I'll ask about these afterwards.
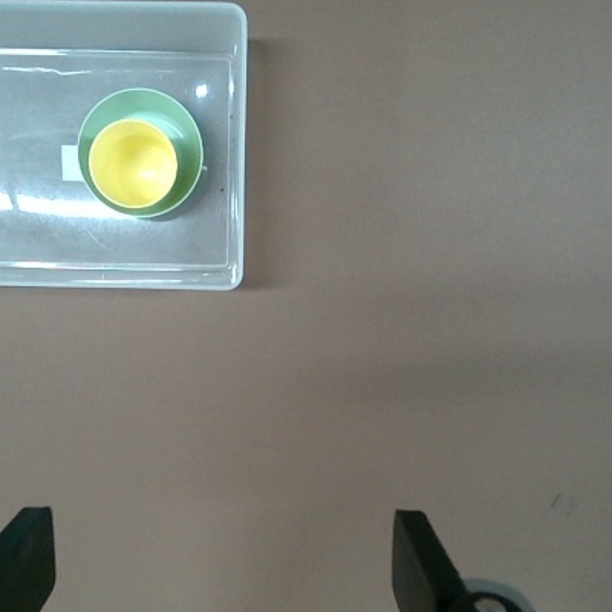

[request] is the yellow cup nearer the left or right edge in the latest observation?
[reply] left
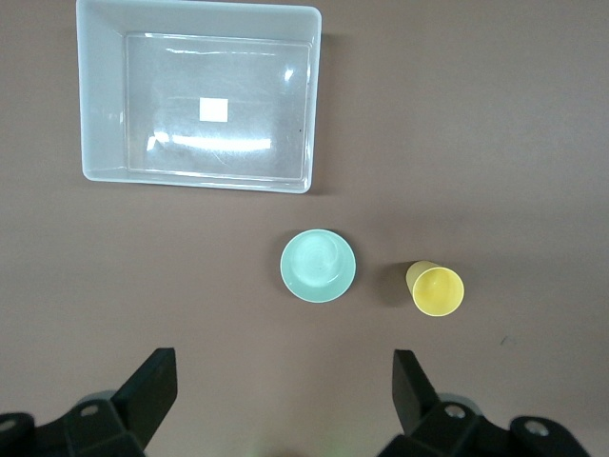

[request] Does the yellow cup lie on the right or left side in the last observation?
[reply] right
